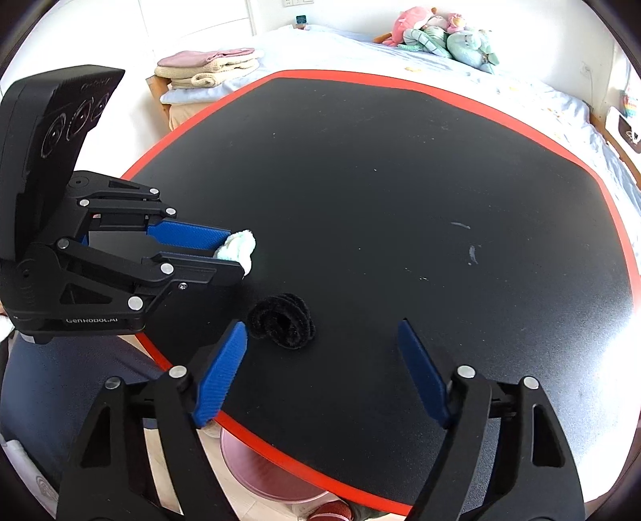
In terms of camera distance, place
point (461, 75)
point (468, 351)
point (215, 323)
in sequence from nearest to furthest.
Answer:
point (468, 351) → point (215, 323) → point (461, 75)

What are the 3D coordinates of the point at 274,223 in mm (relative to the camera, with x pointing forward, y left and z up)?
(173, 32, 26)

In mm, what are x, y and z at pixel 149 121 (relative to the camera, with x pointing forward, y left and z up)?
(994, 979, 791)

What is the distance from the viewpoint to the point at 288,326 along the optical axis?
0.413 feet

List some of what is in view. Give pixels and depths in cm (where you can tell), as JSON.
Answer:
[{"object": "wad", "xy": [237, 249], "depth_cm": 14.1}, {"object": "pink bin", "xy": [265, 473]}, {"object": "black fuzzy coil", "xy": [283, 321], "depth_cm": 12.7}]

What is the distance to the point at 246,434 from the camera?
100 millimetres

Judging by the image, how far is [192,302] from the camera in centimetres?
14.4

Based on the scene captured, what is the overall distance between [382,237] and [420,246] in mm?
26

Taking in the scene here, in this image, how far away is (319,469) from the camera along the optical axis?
8.8 cm

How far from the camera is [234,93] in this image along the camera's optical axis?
364 millimetres

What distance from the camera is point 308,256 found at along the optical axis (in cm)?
15.5

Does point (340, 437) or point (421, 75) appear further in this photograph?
point (421, 75)

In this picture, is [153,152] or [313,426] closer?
[313,426]

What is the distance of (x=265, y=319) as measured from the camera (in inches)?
5.02

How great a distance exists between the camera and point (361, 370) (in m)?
0.115

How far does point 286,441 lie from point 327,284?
91 mm

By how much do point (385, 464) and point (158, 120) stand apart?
1.646 meters

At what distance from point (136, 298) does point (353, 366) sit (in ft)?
0.354
